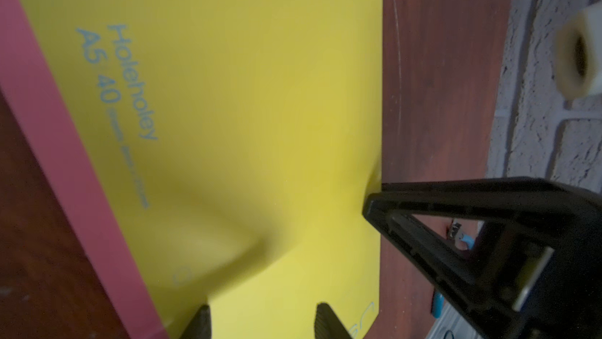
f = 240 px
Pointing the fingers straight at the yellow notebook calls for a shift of 2.5 cm left and 7.1 cm up.
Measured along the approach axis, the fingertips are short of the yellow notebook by 1.9 cm.
